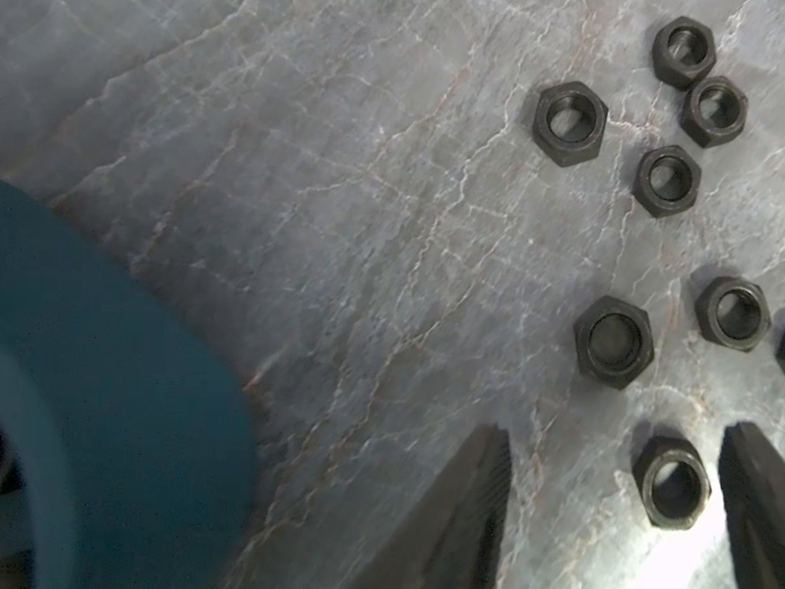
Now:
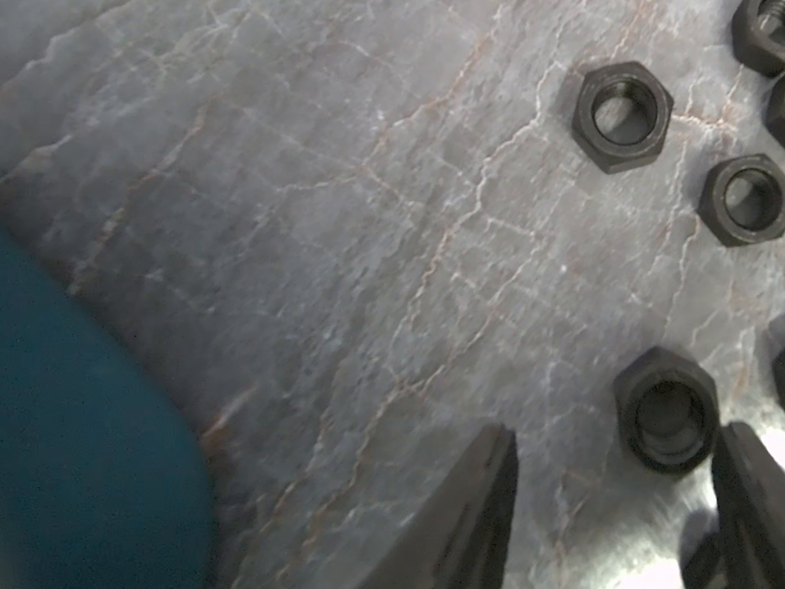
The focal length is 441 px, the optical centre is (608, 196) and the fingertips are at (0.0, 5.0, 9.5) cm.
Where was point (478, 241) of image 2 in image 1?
[462, 224]
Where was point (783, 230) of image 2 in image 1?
[693, 201]
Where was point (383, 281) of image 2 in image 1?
[387, 259]
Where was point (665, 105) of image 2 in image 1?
[601, 112]
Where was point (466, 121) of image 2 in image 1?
[450, 132]
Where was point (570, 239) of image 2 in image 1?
[535, 218]
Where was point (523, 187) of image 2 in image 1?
[496, 181]
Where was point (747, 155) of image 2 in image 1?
[664, 147]
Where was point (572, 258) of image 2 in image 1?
[537, 233]
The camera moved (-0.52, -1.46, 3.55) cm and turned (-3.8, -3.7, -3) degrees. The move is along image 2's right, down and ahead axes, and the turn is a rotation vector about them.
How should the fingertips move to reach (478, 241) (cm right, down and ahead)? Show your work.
Match in image 1: (462, 224)
Lens distortion: small
Without the rotation = (462, 224) rotated by (3.8, 3.7, 3) degrees = (493, 188)
Parallax in y = 188 - 241 = -53 px
Pixels from centre = 188 - 196 = -8 px
Depth = (focal length * move down - pixels from centre * move ahead) / parallax = (441 * (-1.46) - (-8) * 3.55) / (-53) = (-643.86 - (-28.4)) / (-53) = -615.46 / (-53) = 11.6 cm
Right of the camera = (x - centre x) * depth / focal length = (478 - 608) * 11.6 / 441 = -3.4 cm
Down from the camera = (y - centre y) * depth / focal length = (241 - 196) * 11.6 / 441 = 1.2 cm
Offset = (right, down, depth) - fingertips = (-3.4, 1.2, 11.6) - (0.0, 5.0, 9.5) = (-3.4, -3.8, 2.1) cm
Between the fingers? no
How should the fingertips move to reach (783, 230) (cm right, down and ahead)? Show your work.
Match in image 1: (693, 201)
Lens distortion: small
Without the rotation = (693, 201) rotated by (3.8, 3.7, 3) degrees = (723, 177)
Parallax in x = 723 - 783 = -60 px
Pixels from centre = 723 - 608 = 115 px
Depth = (focal length * move right - pixels from centre * move ahead) / parallax = (441 * (-0.52) - 115 * 3.55) / (-60) = (-229.32 - 408.25) / (-60) = -637.57 / (-60) = 10.6 cm
Right of the camera = (x - centre x) * depth / focal length = (783 - 608) * 10.6 / 441 = 4.2 cm
Down from the camera = (y - centre y) * depth / focal length = (230 - 196) * 10.6 / 441 = 0.8 cm
Offset = (right, down, depth) - fingertips = (4.2, 0.8, 10.6) - (0.0, 5.0, 9.5) = (4.2, -4.2, 1.1) cm
Between the fingers? no
